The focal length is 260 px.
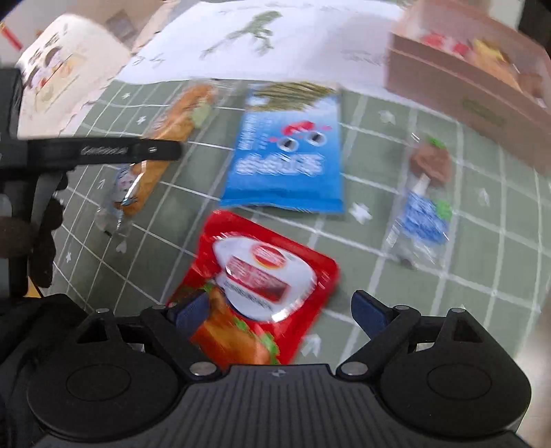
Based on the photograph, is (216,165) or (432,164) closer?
(432,164)

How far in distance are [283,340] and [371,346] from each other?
0.096 metres

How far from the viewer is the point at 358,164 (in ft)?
0.621

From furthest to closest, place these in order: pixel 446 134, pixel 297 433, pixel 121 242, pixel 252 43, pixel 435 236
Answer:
pixel 252 43 → pixel 121 242 → pixel 446 134 → pixel 435 236 → pixel 297 433

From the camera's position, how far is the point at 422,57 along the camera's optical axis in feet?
0.489

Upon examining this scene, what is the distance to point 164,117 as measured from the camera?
0.696 feet

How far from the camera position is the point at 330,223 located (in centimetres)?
18.0

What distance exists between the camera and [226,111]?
0.241 m

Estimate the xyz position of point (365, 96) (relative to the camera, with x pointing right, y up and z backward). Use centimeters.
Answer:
(8.3, 13.0, -21.0)

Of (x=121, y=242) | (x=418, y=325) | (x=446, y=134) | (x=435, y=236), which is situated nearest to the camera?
(x=418, y=325)

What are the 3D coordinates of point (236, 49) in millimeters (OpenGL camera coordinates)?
(-58, 253, -284)

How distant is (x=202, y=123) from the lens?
0.797 ft

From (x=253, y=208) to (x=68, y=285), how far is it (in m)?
0.248

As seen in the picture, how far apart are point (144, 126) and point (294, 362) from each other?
30.5 centimetres

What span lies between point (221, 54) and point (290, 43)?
0.318ft

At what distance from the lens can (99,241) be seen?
0.230 m

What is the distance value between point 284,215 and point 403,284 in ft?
0.321

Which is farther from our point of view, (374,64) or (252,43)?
(252,43)

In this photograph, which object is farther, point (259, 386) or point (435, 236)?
point (435, 236)

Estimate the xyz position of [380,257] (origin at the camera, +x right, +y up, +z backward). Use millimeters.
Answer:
(69, -17, -164)

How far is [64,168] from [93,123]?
0.309 meters

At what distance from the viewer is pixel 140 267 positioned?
206mm

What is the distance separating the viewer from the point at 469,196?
16.0 cm
